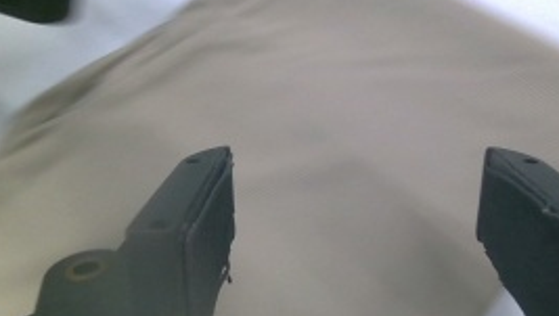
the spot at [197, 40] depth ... 216 mm
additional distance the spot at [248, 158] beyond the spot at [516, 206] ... 99 mm
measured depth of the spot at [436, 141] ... 160 mm
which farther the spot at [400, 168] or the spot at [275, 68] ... The spot at [275, 68]
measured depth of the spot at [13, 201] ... 193 mm
